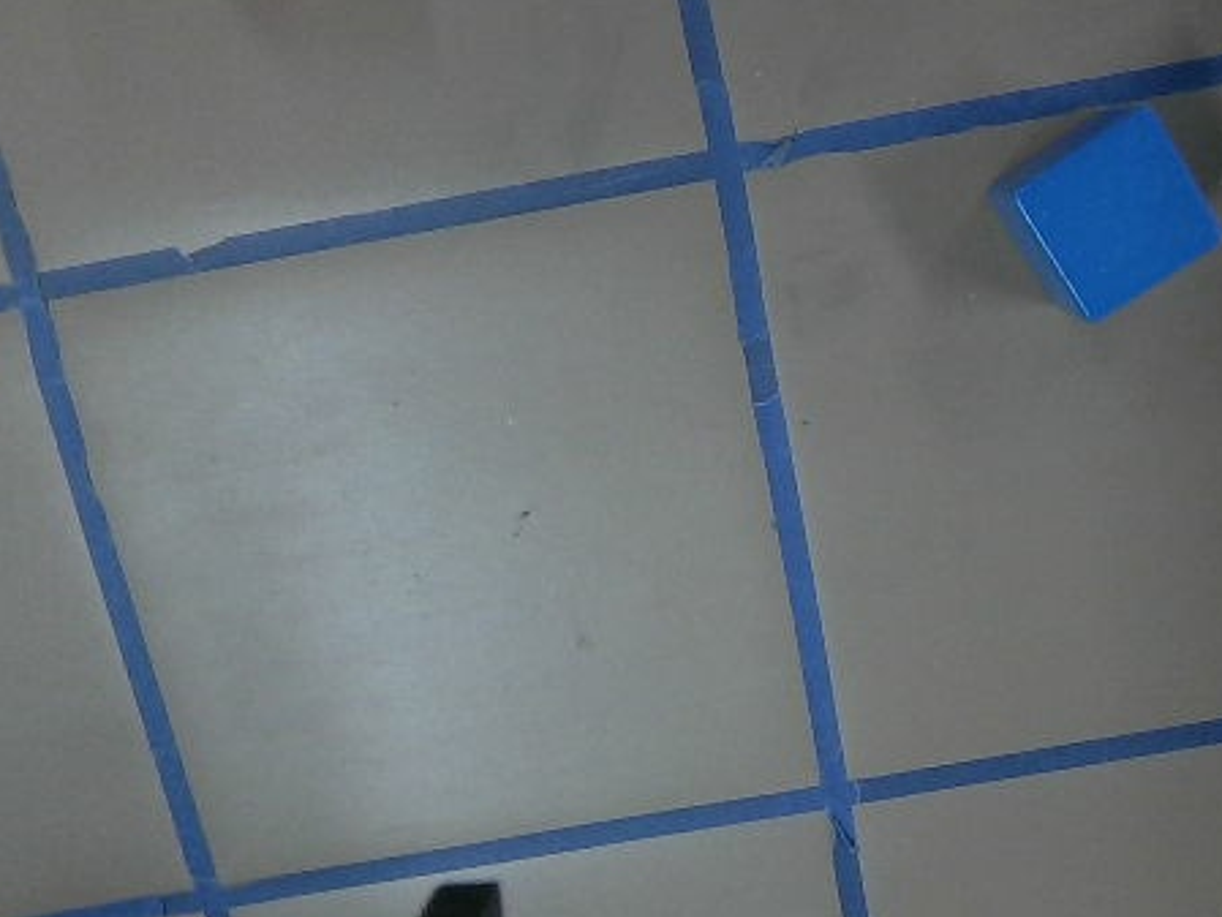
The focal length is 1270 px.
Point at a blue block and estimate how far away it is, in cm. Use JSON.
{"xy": [1103, 213], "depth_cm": 38.7}
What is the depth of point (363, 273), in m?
0.438
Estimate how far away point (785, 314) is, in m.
0.443
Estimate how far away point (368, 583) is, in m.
0.463
